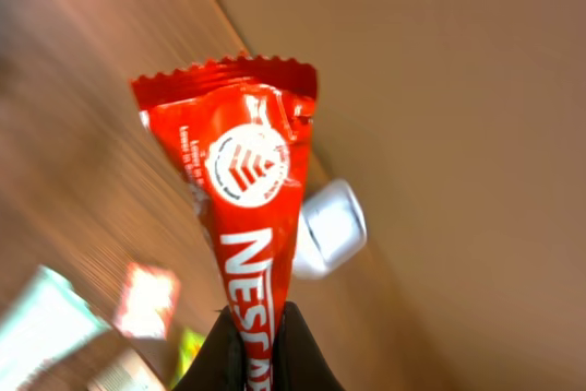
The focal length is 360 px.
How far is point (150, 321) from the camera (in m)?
0.444
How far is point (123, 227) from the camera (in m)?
0.433
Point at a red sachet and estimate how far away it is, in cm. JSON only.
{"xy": [226, 109], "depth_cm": 6.5}
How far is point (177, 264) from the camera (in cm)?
47.0
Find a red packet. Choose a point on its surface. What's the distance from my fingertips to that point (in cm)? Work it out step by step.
Where the fingertips would meet: pixel (259, 322), depth ≈ 9.5 cm
Red packet: pixel (151, 287), depth ≈ 44.7 cm
Ahead = object depth − fingertip depth = 44.7 − 9.5 = 35.2 cm
Right of the fingertips ≈ -14.1 cm
Down from the fingertips ≈ 8.1 cm
Straight-line distance = √(ahead² + right² + down²) = √(35.2² + (-14.1)² + 8.1²) = 38.8 cm
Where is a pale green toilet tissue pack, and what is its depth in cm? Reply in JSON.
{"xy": [49, 323], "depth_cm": 35.6}
